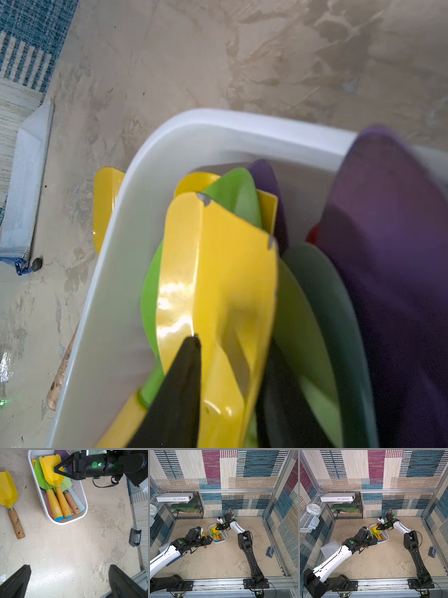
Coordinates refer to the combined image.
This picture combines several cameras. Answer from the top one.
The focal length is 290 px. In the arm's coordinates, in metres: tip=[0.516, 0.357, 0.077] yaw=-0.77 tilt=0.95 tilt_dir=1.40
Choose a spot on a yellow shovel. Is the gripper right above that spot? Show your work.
Yellow shovel: at (221, 258)
Where the gripper would land: (227, 355)
Offset right in the image ≈ -0.001 m
Offset up in the image ≈ 0.030 m
Image right, in the arm's axes = (cos(yaw), sin(yaw)) = (cos(-0.77), sin(-0.77)) = (0.718, -0.696)
Image up, in the arm's axes = (-sin(yaw), cos(yaw)) = (0.696, 0.718)
Move = offset right × image right + offset up × image up = -0.001 × (0.718, -0.696) + 0.030 × (0.696, 0.718) = (0.020, 0.022) m
Goal = tip + move = (0.516, 0.357) + (0.020, 0.022) = (0.536, 0.379) m
Length of the move = √(0.020² + 0.022²) = 0.030 m
Lined up (within 0.02 m)? 0.030 ≥ 0.02, so no
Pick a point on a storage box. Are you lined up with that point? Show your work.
Storage box: at (221, 124)
Where the gripper would land: (227, 355)
Offset right in the image ≈ 0.005 m, ignoring height (the point only appears left of the landing spot because of the viewpoint)
Offset up in the image ≈ 0.072 m
Image right, in the arm's axes = (cos(yaw), sin(yaw)) = (cos(-0.77), sin(-0.77)) = (0.718, -0.696)
Image up, in the arm's axes = (-sin(yaw), cos(yaw)) = (0.696, 0.718)
Move = offset right × image right + offset up × image up = 0.005 × (0.718, -0.696) + 0.072 × (0.696, 0.718) = (0.054, 0.048) m
Goal = tip + move = (0.516, 0.357) + (0.054, 0.048) = (0.570, 0.405) m
Length of the move = √(0.054² + 0.048²) = 0.072 m
Lined up (within 0.02 m)? 0.072 ≥ 0.02, so no
